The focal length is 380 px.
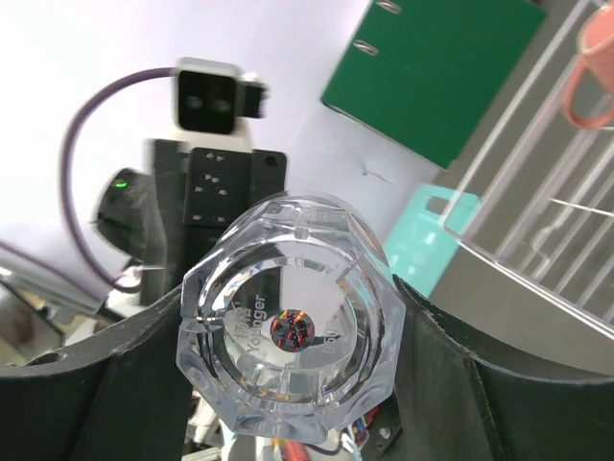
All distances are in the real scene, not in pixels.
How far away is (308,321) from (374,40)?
691mm

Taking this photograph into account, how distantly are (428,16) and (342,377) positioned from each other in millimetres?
729

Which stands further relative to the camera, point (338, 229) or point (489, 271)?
point (489, 271)

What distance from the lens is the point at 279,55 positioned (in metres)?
0.742

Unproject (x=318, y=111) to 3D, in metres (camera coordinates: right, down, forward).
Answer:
(0.023, -0.252, 0.779)

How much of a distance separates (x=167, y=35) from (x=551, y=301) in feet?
2.493

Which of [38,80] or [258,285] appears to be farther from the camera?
[38,80]

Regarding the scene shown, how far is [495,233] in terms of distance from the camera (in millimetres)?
521

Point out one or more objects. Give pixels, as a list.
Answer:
- clear faceted glass tumbler [288,327]

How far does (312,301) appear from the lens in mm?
109

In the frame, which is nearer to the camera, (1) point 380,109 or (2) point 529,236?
(2) point 529,236

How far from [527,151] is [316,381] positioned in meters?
0.373

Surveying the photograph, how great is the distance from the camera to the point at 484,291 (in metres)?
0.492

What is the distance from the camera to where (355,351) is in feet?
0.361

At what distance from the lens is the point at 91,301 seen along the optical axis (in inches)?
32.44

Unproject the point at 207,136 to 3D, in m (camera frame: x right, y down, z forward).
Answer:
(-0.066, -0.064, 0.248)

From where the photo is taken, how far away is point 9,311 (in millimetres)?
673

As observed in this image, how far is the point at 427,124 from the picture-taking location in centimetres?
70.7
